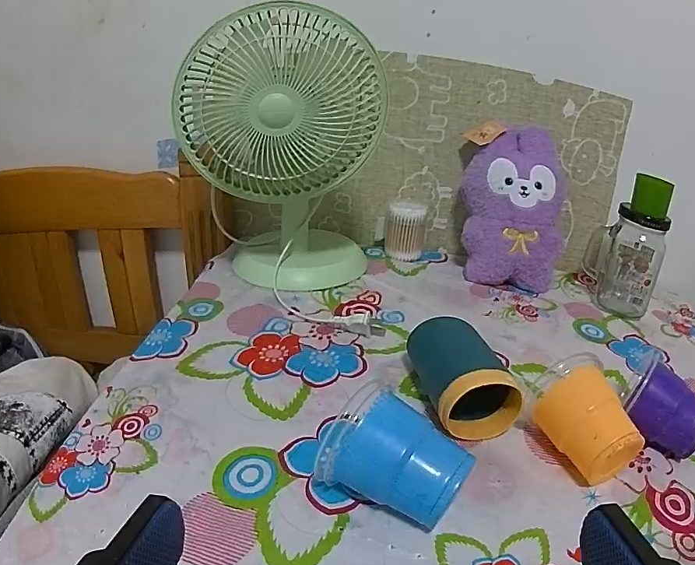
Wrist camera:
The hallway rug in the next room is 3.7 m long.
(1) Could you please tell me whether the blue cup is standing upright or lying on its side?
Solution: The blue cup is lying on its side.
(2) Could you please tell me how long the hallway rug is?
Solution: The hallway rug is 3.7 m long.
(3) I'm checking: the blue cup @ (393, 457) further than 60 centimeters from the camera?
Solution: No
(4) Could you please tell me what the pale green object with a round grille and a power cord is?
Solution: An electric fan
(5) Tell me the distance between the camera and the green lid @ (652, 197). In cm, please.
Solution: 50.3 centimeters
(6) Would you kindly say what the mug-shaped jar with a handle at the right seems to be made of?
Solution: Clear glass
(7) The purple plush toy @ (515, 208) vs the purple cup @ (667, 406): how much deeper into the scene is the first in cm?
Solution: 26.4 centimeters
(8) Depth estimate for the green desk fan @ (281, 130), please. In cm, please.
Solution: 45.2 centimeters
